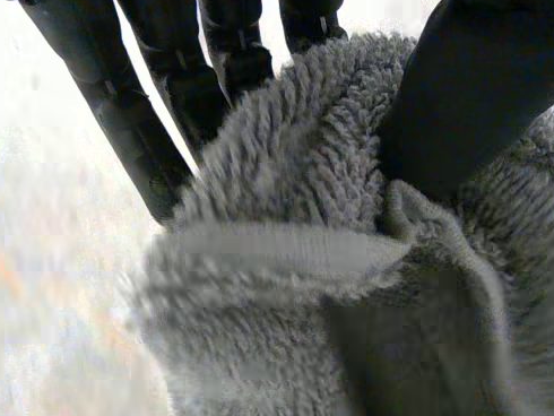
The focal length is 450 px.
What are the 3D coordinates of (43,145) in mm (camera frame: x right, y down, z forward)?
(-291, -78, 567)

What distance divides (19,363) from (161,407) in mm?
161

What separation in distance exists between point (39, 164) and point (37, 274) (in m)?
0.138

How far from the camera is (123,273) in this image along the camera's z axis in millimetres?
514

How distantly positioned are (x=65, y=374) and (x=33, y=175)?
24.1cm

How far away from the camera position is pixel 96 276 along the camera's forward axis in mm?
513

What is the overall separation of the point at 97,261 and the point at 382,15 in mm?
508

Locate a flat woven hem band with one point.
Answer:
(273,254)

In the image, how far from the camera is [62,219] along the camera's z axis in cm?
53.5

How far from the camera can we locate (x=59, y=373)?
1.572 feet

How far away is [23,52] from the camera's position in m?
0.611

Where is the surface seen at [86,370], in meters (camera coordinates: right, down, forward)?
(-0.205, 0.176, 0.480)

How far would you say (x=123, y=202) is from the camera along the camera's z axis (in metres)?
0.542

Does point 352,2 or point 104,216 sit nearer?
point 104,216

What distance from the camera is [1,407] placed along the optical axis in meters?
0.468

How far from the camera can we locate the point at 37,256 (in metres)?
0.520

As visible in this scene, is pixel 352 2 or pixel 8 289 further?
pixel 352 2
